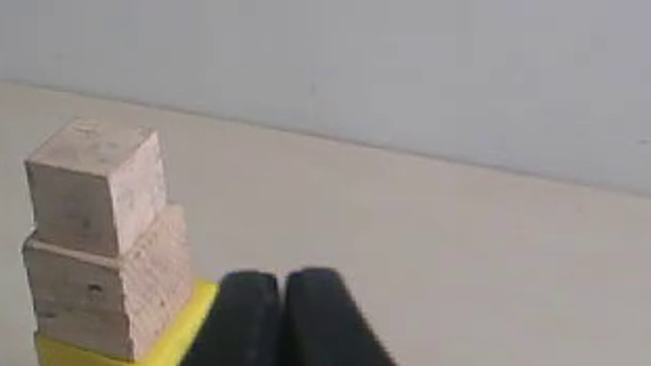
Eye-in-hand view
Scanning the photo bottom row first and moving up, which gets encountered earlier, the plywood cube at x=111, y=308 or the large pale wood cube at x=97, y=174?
The plywood cube
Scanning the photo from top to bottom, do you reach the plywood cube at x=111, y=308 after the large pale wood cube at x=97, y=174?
Yes
